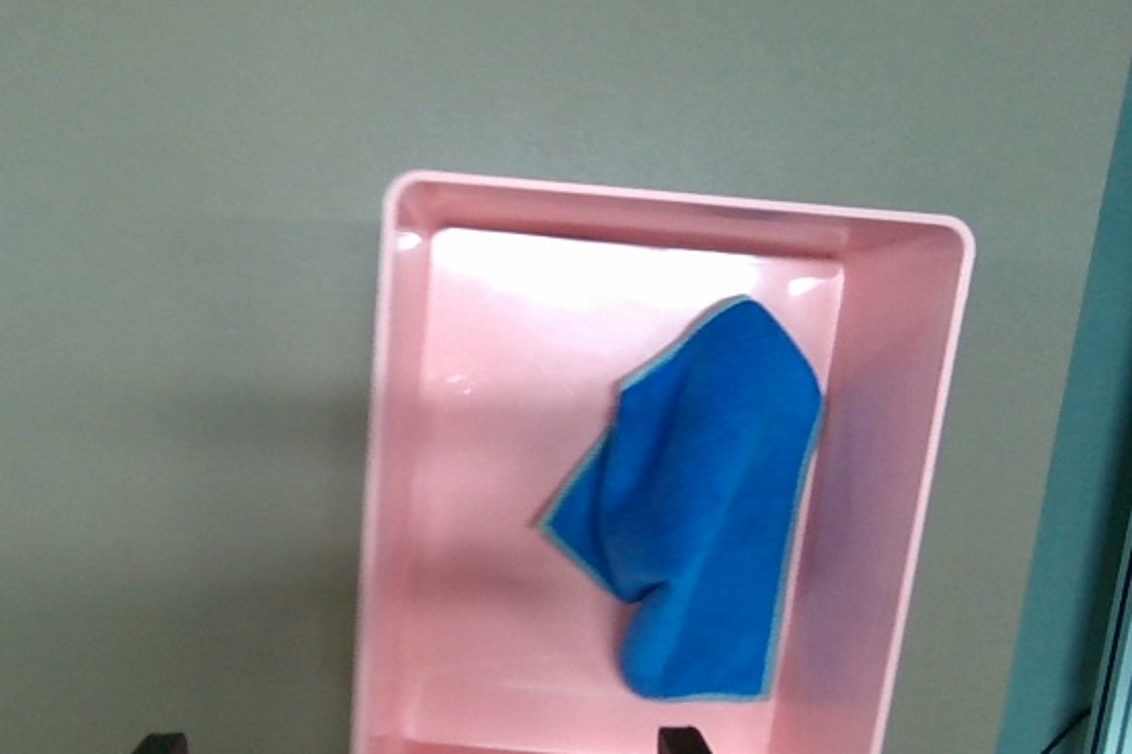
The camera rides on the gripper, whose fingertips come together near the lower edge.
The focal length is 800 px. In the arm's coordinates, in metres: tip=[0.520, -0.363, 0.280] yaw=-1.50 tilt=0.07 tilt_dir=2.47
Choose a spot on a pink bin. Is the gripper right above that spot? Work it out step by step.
Pink bin: at (376, 572)
Where the gripper would land: (478, 471)
Error right in the picture ~ -0.044 m
Error up in the picture ~ -0.031 m
Picture right, in the arm's axes = (cos(yaw), sin(yaw)) = (cos(-1.50), sin(-1.50)) = (0.071, -0.997)
Picture up, in the arm's axes = (-sin(yaw), cos(yaw)) = (0.997, 0.071)
Move = error right * picture right + error up * picture up = -0.044 * (0.071, -0.997) + (-0.031) * (0.997, 0.071) = (-0.034, 0.042) m
Goal = tip + move = (0.520, -0.363) + (-0.034, 0.042) = (0.486, -0.321) m
Length of the move = sqrt((-0.034)**2 + 0.042**2) = 0.054 m
Lined up (within 0.02 m)? 0.054 >= 0.02, so no
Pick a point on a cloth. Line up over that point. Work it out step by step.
Cloth: at (701, 500)
Where the gripper would land: (478, 471)
Error right in the picture ~ 0.110 m
Error up in the picture ~ -0.003 m
Picture right, in the arm's axes = (cos(yaw), sin(yaw)) = (cos(-1.50), sin(-1.50)) = (0.071, -0.997)
Picture up, in the arm's axes = (-sin(yaw), cos(yaw)) = (0.997, 0.071)
Move = error right * picture right + error up * picture up = 0.110 * (0.071, -0.997) + (-0.003) * (0.997, 0.071) = (0.005, -0.110) m
Goal = tip + move = (0.520, -0.363) + (0.005, -0.110) = (0.525, -0.473) m
Length of the move = sqrt(0.005**2 + (-0.110)**2) = 0.110 m
Lined up to begin with (within 0.02 m)? 0.110 >= 0.02, so no
